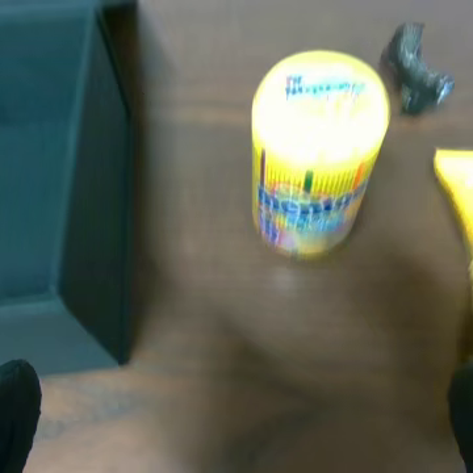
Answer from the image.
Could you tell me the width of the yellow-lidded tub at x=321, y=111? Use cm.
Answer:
5.1 centimetres
